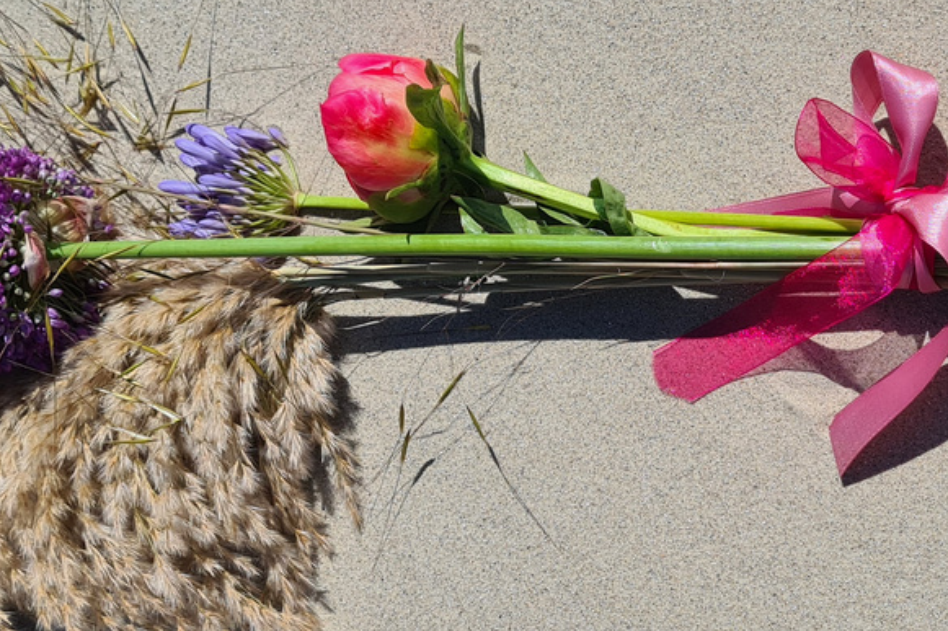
Question: The pink rose bud at (385, 136) — depth? Answer in a sentence.
Answer: The camera's distance to the pink rose bud at (385, 136) comes out to 43.3 centimetres.

Question: what is distance of the ribbon tail at (932, 356) to the camera
Answer in a sentence.
Answer: The ribbon tail at (932, 356) lies at roughly 44.4 centimetres from the camera.

Question: What is the distance between the camera and the pink ribbon bow at (868, 253)? Answer in a sentence.
Answer: Seen from the camera, the pink ribbon bow at (868, 253) lies at a depth of 43.8 centimetres.

Question: I need the actual distance from the ribbon tail at (932, 356) to the pink rose bud at (385, 136), not the on-screen one. Answer in a sentence.
Answer: Between the ribbon tail at (932, 356) and the pink rose bud at (385, 136), the distance is 17.9 centimetres.

